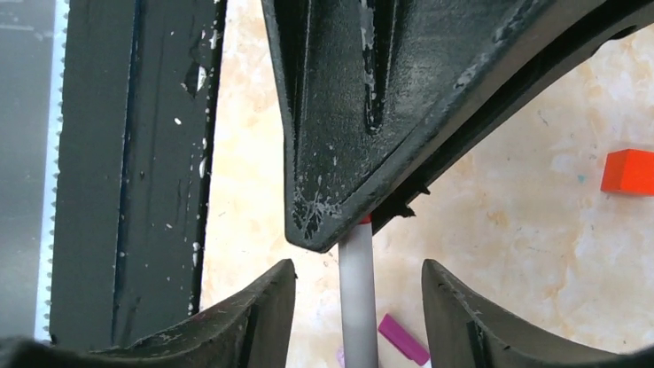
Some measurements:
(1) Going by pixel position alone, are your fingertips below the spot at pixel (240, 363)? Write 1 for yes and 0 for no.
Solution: 0
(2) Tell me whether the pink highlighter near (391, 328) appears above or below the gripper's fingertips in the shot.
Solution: below
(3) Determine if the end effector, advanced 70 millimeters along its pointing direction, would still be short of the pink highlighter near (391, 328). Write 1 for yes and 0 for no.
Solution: 0
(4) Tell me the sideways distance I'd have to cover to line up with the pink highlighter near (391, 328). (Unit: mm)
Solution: 19 to the right
